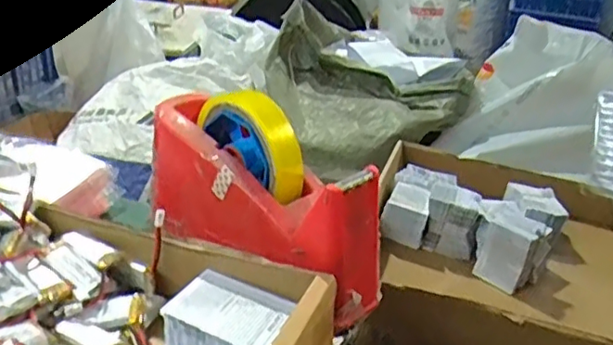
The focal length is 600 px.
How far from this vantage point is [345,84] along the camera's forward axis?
1382mm

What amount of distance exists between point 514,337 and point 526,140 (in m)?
0.746

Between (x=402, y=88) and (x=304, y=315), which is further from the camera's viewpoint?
(x=402, y=88)

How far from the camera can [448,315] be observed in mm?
598

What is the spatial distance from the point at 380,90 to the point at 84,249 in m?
1.016

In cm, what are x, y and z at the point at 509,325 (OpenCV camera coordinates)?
(19.4, 14.6, 56.8)

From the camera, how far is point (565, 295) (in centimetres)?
70.6

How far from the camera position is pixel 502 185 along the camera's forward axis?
0.849 m

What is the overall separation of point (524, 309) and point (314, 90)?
2.517 ft

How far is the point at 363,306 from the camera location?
1.303 feet

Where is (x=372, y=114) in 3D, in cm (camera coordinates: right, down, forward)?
(14.2, -12.5, 129.4)

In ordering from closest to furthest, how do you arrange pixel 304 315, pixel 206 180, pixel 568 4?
1. pixel 304 315
2. pixel 206 180
3. pixel 568 4

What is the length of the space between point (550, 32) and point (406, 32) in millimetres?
1419

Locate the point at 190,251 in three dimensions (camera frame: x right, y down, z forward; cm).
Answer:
(-7.4, 5.1, 39.0)

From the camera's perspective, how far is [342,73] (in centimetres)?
136.3

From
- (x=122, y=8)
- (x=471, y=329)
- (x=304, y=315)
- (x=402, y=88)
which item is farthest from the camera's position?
(x=122, y=8)

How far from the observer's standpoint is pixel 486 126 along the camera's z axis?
134.0cm

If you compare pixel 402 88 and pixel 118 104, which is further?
pixel 402 88

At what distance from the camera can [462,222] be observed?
0.735 metres

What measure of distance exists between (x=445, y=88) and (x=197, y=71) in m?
0.531

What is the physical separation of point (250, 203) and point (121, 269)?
99 mm

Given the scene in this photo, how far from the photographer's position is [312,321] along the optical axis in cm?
33.3
